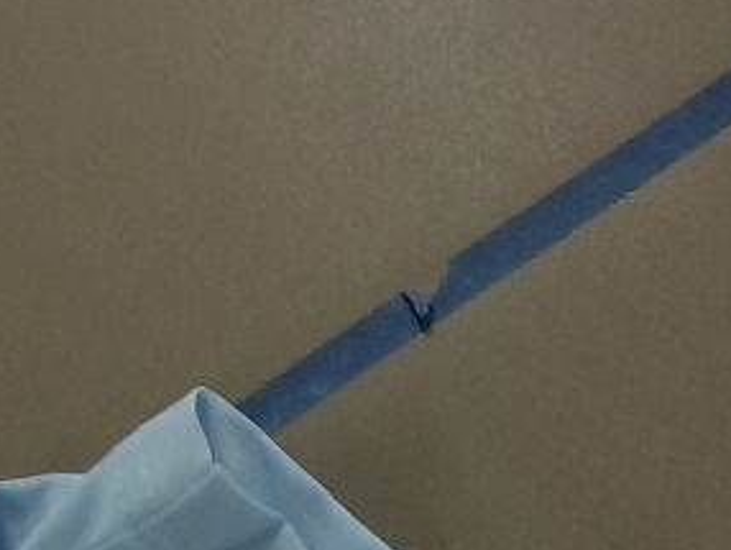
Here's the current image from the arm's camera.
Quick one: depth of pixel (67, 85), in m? 0.285 m
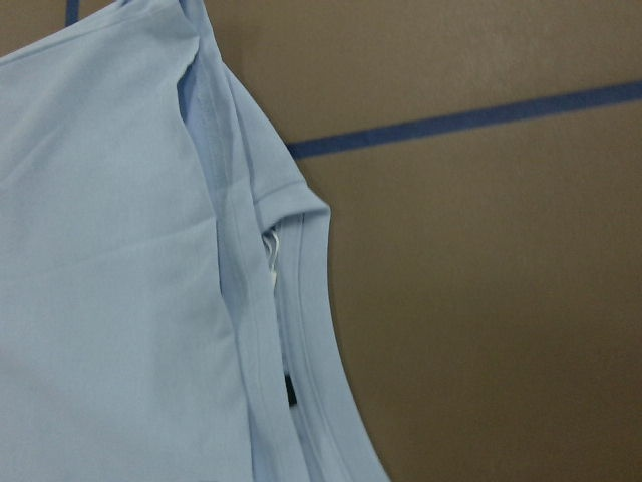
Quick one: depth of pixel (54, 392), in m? 0.242 m
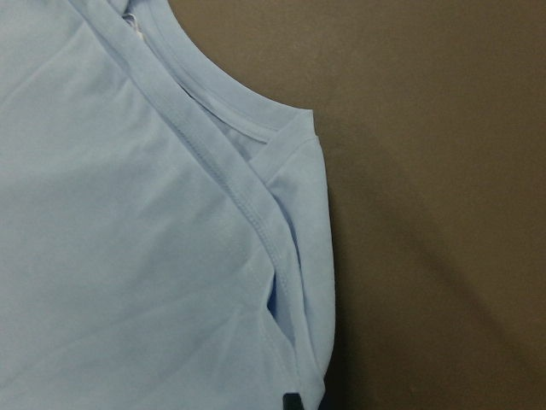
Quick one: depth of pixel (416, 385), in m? 0.188 m
